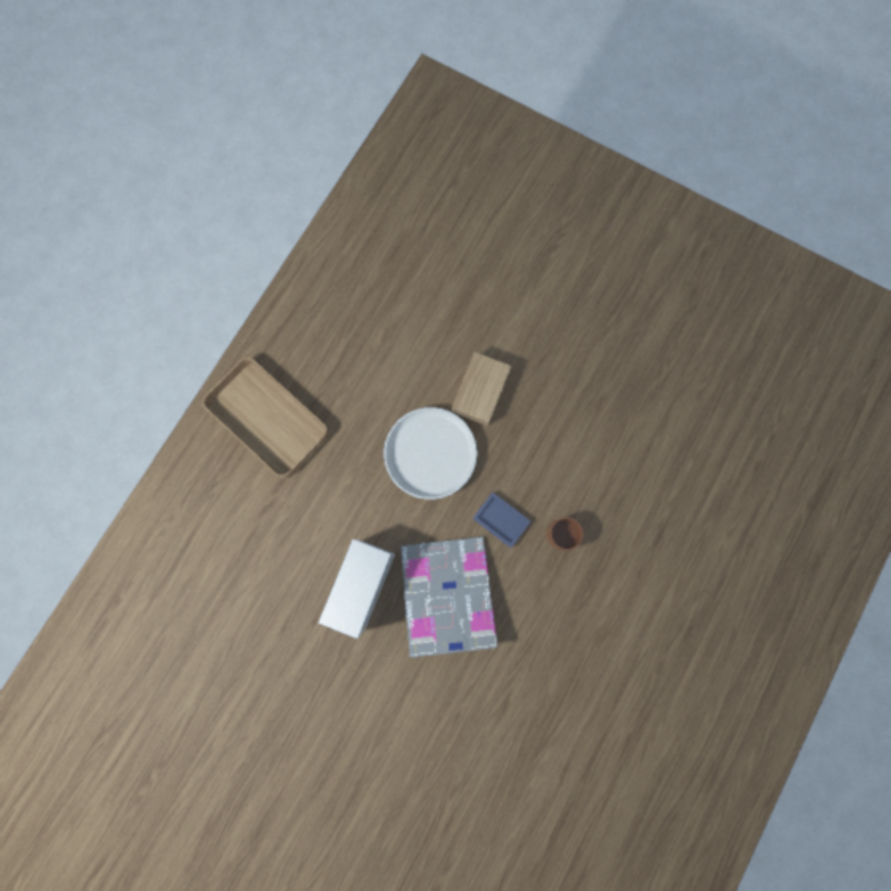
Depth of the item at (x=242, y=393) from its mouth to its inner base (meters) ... 0.026
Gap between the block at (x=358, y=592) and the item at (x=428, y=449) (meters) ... 0.092
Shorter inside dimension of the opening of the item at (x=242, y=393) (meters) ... 0.102
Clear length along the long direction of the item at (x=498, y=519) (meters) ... 0.063
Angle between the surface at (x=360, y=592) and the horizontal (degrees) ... 0
